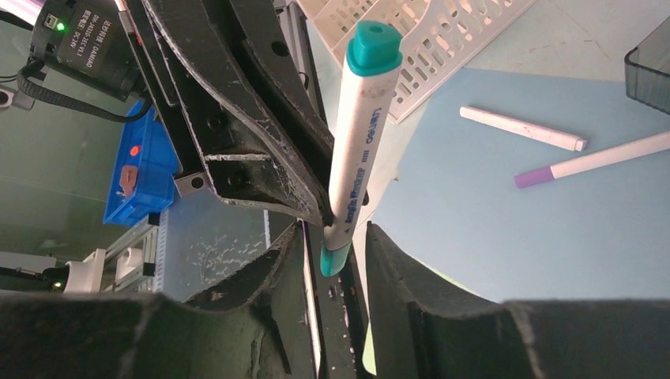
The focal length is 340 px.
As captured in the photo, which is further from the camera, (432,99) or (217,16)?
(432,99)

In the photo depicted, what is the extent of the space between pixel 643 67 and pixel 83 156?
1.66 meters

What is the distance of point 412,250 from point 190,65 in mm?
290

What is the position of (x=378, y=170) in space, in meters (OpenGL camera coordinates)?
(0.051, 0.024, -0.430)

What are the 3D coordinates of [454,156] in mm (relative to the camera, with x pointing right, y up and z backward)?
(125, 35, -365)

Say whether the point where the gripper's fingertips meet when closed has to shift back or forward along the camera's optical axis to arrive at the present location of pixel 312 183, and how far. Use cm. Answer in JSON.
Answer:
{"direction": "back", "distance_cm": 2.8}

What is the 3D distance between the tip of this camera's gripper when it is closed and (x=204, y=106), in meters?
0.08

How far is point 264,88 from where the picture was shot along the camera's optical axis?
146 millimetres

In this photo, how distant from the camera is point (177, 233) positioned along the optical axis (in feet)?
2.37

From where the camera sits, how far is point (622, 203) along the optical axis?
10.19 inches

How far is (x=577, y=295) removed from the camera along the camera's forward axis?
0.848 feet

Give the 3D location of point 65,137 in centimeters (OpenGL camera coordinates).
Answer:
(-102.4, 19.5, -126.6)

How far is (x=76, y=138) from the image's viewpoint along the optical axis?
128.8 centimetres

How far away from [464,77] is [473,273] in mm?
219

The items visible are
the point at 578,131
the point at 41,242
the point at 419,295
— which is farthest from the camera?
the point at 41,242

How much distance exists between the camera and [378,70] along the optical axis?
0.237 feet

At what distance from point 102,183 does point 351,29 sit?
1.45 meters

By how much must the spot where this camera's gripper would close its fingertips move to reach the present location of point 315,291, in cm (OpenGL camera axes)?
(-2.7, -11.5, -28.9)

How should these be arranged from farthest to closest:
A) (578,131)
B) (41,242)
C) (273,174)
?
1. (41,242)
2. (578,131)
3. (273,174)

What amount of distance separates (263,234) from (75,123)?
1.17m

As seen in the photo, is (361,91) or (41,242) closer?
(361,91)

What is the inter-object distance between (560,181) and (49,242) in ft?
6.49

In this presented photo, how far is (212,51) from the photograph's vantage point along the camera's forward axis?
144 mm

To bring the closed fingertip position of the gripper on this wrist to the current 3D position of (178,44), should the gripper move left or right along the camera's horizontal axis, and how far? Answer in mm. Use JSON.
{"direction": "left", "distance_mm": 64}

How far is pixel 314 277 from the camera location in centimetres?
44.5

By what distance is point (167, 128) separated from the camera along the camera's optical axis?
170mm

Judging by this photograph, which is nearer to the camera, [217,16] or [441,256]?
[217,16]
